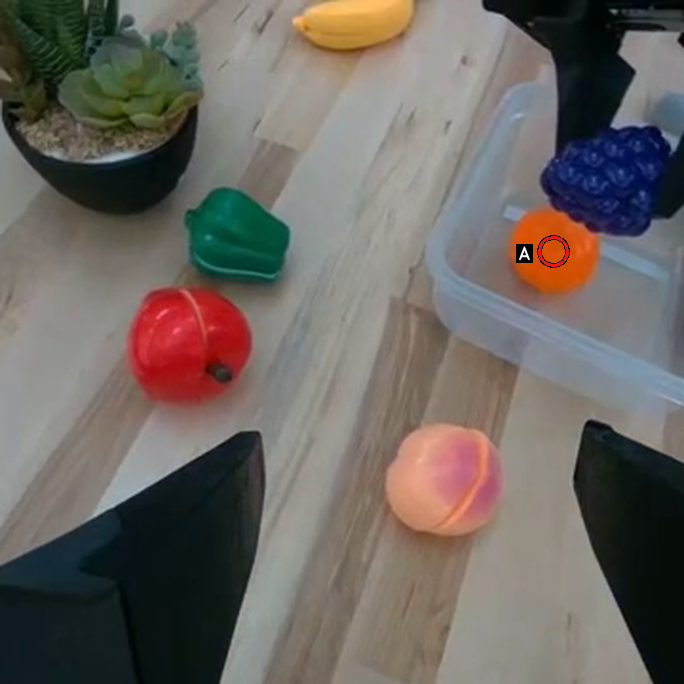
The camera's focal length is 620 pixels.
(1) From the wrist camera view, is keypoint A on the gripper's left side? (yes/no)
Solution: no
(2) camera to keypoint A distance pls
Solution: 0.354m
